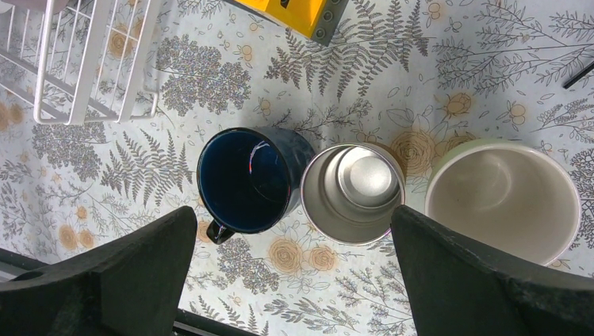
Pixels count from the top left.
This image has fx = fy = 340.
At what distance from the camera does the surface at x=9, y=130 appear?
about 524 millimeters
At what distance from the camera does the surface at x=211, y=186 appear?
about 308 millimeters
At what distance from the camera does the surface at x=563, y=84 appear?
about 264 millimeters
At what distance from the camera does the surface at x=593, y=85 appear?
about 257 millimeters
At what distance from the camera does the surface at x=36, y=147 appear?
about 508 millimeters
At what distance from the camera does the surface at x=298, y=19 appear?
about 285 millimeters
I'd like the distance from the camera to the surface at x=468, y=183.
about 295 millimeters
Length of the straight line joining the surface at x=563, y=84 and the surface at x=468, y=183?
about 102 millimeters
